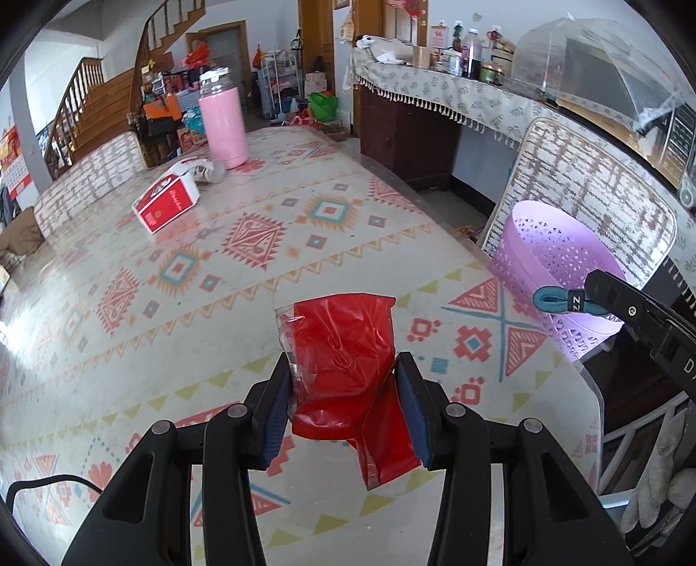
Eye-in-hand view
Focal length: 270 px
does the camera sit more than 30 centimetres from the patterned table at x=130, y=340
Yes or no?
No.

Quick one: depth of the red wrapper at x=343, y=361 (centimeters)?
10.6

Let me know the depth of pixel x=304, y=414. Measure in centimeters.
9.6

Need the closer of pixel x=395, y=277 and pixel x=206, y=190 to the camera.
pixel x=395, y=277

